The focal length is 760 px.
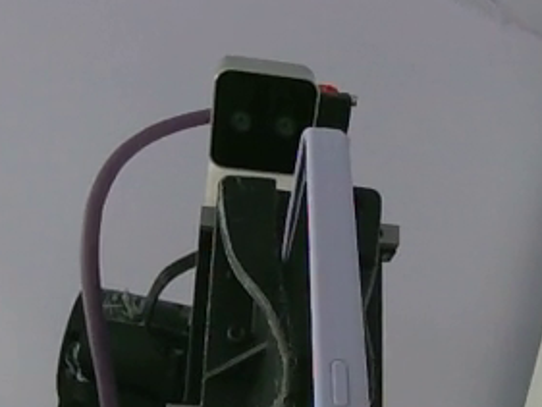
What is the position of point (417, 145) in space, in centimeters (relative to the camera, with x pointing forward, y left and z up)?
(72.8, -14.1, 5.5)

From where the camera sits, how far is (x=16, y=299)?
677mm

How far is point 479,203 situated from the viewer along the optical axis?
721 mm

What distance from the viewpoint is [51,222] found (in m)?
0.683

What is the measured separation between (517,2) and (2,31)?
0.478m

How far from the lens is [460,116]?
0.738m

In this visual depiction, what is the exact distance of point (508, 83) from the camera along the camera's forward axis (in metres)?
0.748

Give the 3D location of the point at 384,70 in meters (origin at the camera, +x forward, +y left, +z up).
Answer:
(0.740, -0.111, 0.126)

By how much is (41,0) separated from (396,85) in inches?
13.09

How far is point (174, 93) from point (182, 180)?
0.291 ft

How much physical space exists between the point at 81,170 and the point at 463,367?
39.0 cm

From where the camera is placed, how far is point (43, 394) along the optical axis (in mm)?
658

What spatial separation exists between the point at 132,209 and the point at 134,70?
0.138 metres

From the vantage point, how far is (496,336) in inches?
27.57

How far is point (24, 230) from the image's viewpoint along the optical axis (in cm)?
68.3

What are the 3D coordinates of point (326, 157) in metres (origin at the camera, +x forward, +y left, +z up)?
(0.183, -0.014, 0.011)

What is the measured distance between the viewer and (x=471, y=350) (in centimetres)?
69.6
